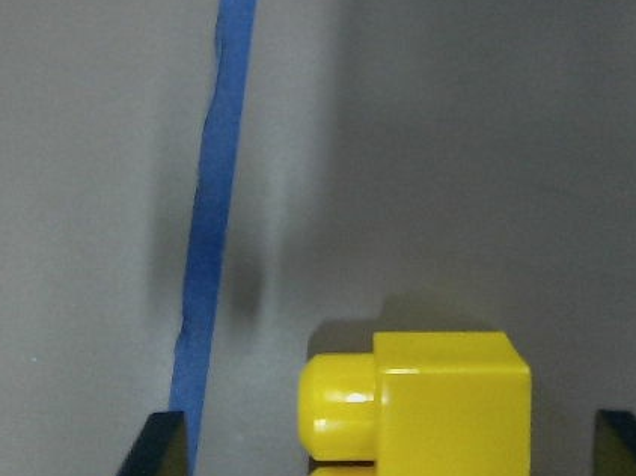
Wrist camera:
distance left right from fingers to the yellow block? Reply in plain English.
Approximately 0.4 inches to the right.
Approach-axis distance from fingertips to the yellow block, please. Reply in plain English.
About 0.4 inches along the axis.
